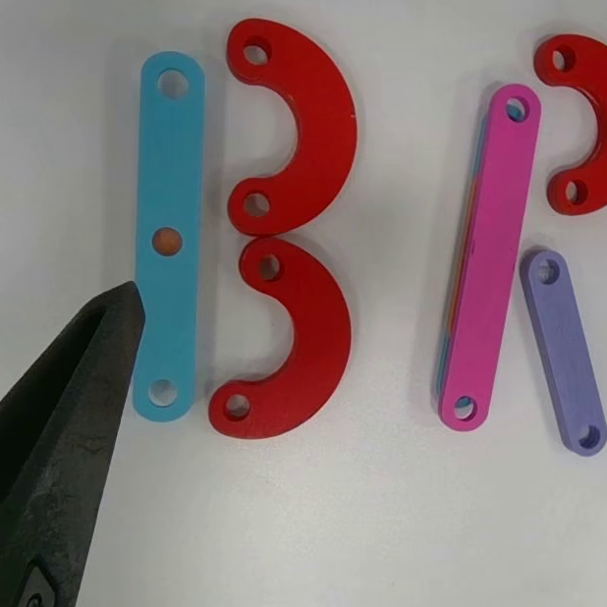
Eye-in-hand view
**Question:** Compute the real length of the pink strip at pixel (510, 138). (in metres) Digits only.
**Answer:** 0.131

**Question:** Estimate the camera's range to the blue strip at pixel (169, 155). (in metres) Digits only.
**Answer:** 0.204

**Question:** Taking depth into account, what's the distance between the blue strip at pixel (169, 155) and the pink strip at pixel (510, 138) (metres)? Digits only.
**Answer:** 0.123

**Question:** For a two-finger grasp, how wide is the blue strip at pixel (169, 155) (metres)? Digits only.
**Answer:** 0.020

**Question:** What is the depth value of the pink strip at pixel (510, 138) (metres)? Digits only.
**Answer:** 0.234

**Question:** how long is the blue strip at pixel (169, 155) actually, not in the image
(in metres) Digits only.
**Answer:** 0.120

